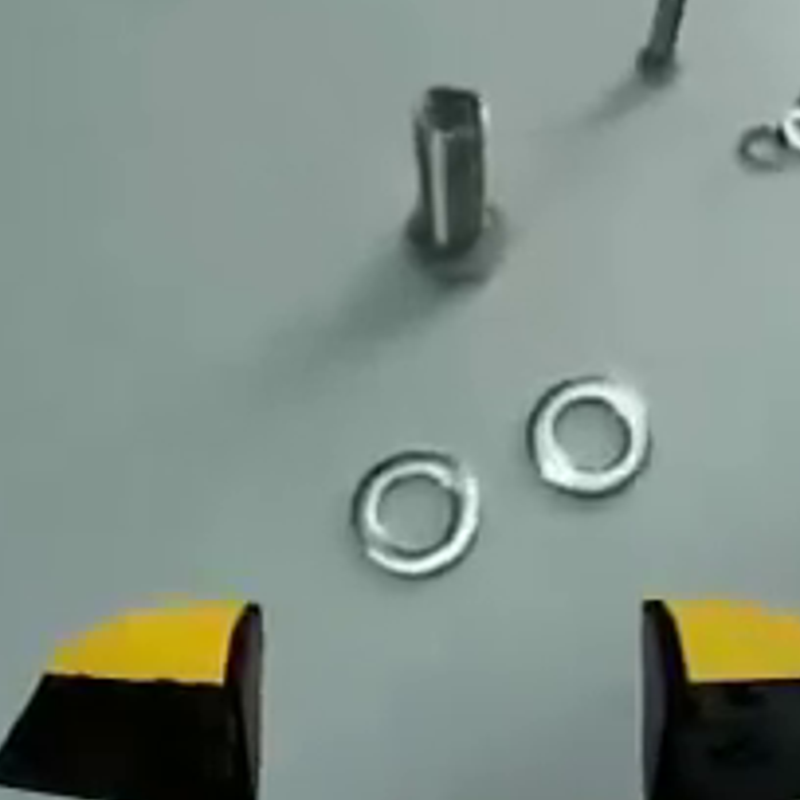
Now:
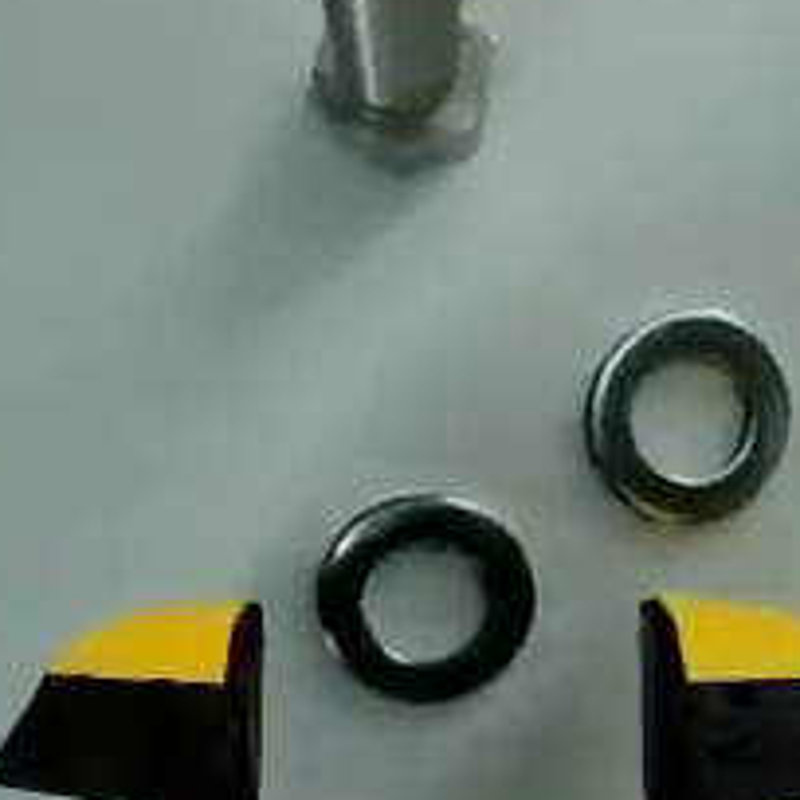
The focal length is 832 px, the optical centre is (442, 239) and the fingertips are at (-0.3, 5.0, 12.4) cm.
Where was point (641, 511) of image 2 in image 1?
[555, 496]
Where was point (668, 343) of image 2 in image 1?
[583, 398]
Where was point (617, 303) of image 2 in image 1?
[557, 374]
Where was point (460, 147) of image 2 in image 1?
[484, 273]
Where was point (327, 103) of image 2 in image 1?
[412, 237]
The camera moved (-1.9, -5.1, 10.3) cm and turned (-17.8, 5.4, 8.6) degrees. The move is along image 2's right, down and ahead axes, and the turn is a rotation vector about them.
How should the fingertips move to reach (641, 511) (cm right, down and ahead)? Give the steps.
In image 1: (555, 496)
Lens distortion: large, but it mostly cancels out here
Corrected for the turn = (555, 496) rotated by (17.8, -5.4, -8.6) degrees = (489, 217)
Parallax in y = 217 - 511 = -294 px
Pixels from centre = 217 - 239 = -22 px
Depth = (focal length · move down - pixels from centre · move ahead) / parallax = (832 · (-5.1) - (-22) · 10.3) / (-294) = (-4243.2 - (-226.6)) / (-294) = -4016.6 / (-294) = 13.7 cm
Right of the camera ≈ 3.4 cm
Down from the camera ≈ 4.7 cm
From the fingertips = (right, down, depth) - fingertips = (3.4, 4.7, 13.7) - (-0.3, 5.0, 12.4) = (3.7, -0.3, 1.3) cm
Between the fingers? maybe
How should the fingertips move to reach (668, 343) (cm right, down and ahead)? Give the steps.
In image 1: (583, 398)
Lens distortion: small
Corrected for the turn = (583, 398) rotated by (17.8, -5.4, -8.6) degrees = (505, 121)
Parallax in y = 121 - 343 = -222 px
Pixels from centre = 121 - 239 = -118 px
Depth = (focal length · move down - pixels from centre · move ahead) / parallax = (832 · (-5.1) - (-118) · 10.3) / (-222) = (-4243.2 - (-1215.4)) / (-222) = -3027.8 / (-222) = 13.6 cm
Right of the camera = (x - centre x) · depth / focal length = (668 - 442) · 13.6 / 832 = 3.7 cm
Down from the camera = (y - centre y) · depth / focal length = (343 - 239) · 13.6 / 832 = 1.7 cm
From the fingertips = (right, down, depth) - fingertips = (3.7, 1.7, 13.6) - (-0.3, 5.0, 12.4) = (4.0, -3.3, 1.2) cm
Between the fingers? no
